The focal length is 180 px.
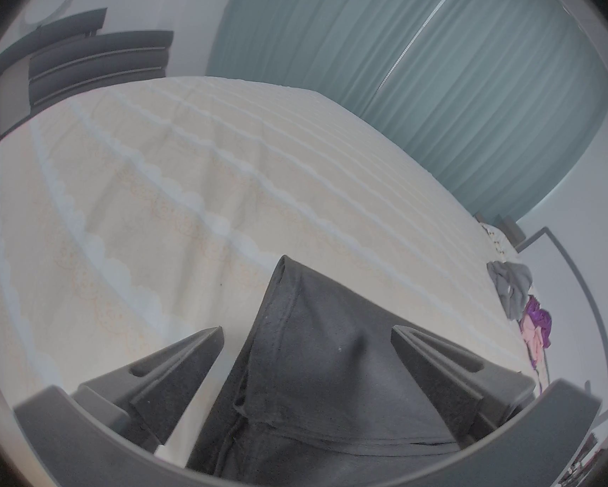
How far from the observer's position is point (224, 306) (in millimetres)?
103

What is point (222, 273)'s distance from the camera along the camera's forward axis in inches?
4.51

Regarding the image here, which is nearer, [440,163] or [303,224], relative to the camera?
[303,224]

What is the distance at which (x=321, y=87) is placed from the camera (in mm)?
1148

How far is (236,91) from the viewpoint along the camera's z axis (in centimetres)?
35.2

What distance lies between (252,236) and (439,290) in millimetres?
256

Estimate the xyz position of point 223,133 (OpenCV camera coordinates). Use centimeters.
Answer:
(-10.6, -14.4, 20.7)

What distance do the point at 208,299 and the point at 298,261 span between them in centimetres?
7.4

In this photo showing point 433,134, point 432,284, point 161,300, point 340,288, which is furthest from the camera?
point 433,134

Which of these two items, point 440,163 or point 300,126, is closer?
point 300,126

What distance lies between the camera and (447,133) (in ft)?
3.265

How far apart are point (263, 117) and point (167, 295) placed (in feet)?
1.100

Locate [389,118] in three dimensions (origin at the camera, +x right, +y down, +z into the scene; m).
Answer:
(0.634, -0.930, 1.113)

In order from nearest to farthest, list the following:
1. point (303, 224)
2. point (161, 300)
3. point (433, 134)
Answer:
point (161, 300)
point (303, 224)
point (433, 134)

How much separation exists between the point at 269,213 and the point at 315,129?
315 millimetres

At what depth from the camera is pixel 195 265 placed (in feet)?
0.354

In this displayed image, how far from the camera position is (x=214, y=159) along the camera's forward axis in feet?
0.558

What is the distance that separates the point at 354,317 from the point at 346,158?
0.314 meters

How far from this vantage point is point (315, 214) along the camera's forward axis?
0.192 m

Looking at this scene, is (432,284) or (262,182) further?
(432,284)

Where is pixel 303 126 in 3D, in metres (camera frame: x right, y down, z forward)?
(-0.002, -0.252, 0.353)

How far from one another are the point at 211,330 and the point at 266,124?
0.316 meters

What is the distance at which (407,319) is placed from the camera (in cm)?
16.1
